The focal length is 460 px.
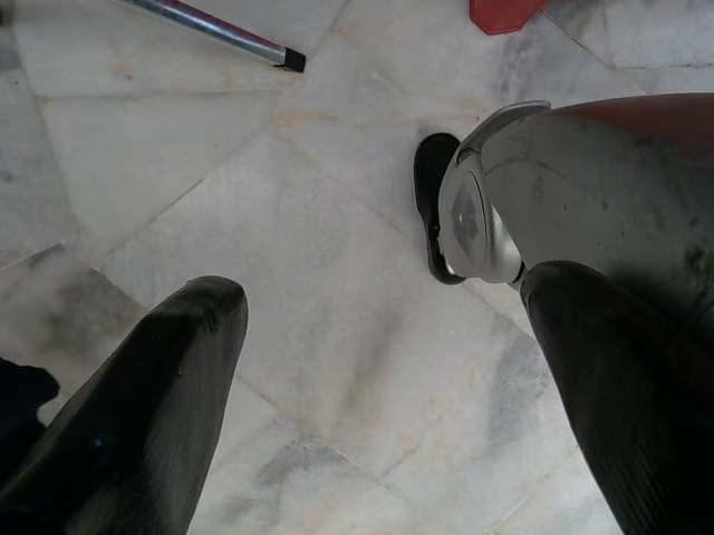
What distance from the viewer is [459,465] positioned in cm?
65.1

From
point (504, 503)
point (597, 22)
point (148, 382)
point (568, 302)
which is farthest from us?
point (504, 503)

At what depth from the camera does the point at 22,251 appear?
1.993 feet

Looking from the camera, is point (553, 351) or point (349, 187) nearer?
point (553, 351)

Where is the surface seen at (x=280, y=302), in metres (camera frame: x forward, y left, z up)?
(0.613, 0.111, -0.051)

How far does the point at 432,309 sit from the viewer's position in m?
0.61

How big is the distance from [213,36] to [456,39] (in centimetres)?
28.4

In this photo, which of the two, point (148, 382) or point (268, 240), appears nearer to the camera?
point (148, 382)

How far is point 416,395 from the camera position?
2.074 ft

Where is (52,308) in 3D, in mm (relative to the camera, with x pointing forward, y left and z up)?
(622, 429, -60)

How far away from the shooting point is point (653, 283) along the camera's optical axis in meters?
0.09

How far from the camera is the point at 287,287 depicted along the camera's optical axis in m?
0.61

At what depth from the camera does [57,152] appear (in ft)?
1.90

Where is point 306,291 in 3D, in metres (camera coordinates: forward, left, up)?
(0.610, 0.076, -0.035)

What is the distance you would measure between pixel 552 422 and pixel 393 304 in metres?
0.28

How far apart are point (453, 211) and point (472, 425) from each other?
0.44 meters

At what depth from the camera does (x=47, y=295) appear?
0.62 meters

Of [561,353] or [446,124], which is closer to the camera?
[561,353]

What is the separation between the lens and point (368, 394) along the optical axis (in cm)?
63.3

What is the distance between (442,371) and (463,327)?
7.0 centimetres

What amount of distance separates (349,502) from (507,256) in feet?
1.84

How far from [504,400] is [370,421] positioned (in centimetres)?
19.0

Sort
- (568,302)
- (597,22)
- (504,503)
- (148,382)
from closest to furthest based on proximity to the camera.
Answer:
1. (148,382)
2. (568,302)
3. (597,22)
4. (504,503)
